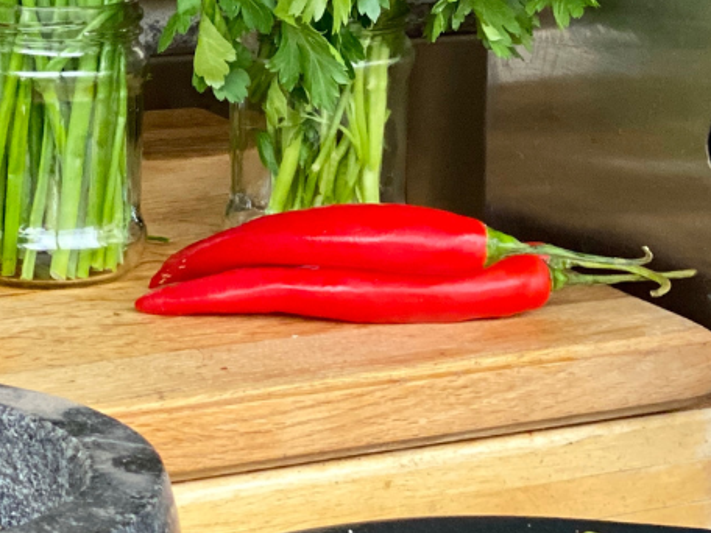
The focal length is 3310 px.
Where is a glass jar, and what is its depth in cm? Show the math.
Location: (45, 142)
Opposite edges: (39, 284), (52, 8)
Size in pixels = √((52 − 39)² + (284 − 8)²) = 276 px
Real size ≈ 10.2 cm
Depth = focal length × real size / size in pixels = 3310 × 10.2 / 276 = 122.3 cm
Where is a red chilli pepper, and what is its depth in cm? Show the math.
Location: (395, 250)
Opposite edges: (167, 261), (688, 270)
Size in pixels = √((688 − 167)² + (270 − 261)²) = 521 px
Real size ≈ 18.8 cm
Depth = focal length × real size / size in pixels = 3310 × 18.8 / 521 = 119.4 cm
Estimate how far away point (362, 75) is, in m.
1.25
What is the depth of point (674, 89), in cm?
121.6
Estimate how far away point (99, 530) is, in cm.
81.5
